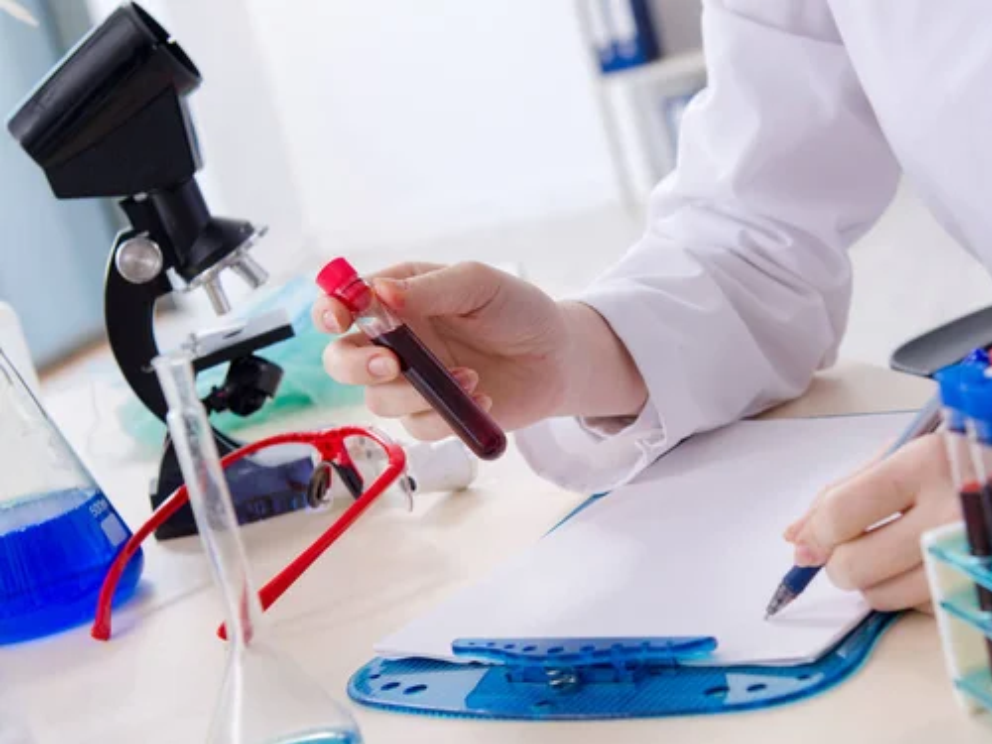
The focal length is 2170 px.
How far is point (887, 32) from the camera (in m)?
1.14
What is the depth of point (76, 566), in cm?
108.9
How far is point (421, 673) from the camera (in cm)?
92.2
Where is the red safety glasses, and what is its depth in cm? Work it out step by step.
Pixel: (314, 487)
Edges: (100, 594), (397, 447)
Span in the image = sqrt((397 - 100)^2 + (594 - 447)^2) = 331 px
Physical span ≈ 17.9 cm
Depth = focal length * physical span / span in the image = 2170 * 17.9 / 331 = 117.4 cm
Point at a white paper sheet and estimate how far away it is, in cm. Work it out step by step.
Pixel: (679, 554)
Edges: (381, 653), (905, 423)
Span in the image = sqrt((905 - 381)^2 + (653 - 423)^2) = 572 px
Physical span ≈ 25.8 cm
Depth = focal length * physical span / span in the image = 2170 * 25.8 / 572 = 97.9 cm
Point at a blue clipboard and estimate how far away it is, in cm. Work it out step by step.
Pixel: (598, 675)
Edges: (348, 687), (860, 667)
Span in the image = sqrt((860 - 348)^2 + (687 - 667)^2) = 512 px
Physical span ≈ 20.6 cm
Depth = focal length * physical span / span in the image = 2170 * 20.6 / 512 = 87.3 cm
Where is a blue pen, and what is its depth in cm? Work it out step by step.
Pixel: (905, 437)
Edges: (766, 620), (981, 350)
Span in the image = sqrt((981 - 766)^2 + (620 - 350)^2) = 345 px
Physical span ≈ 14.0 cm
Depth = focal length * physical span / span in the image = 2170 * 14.0 / 345 = 88.1 cm
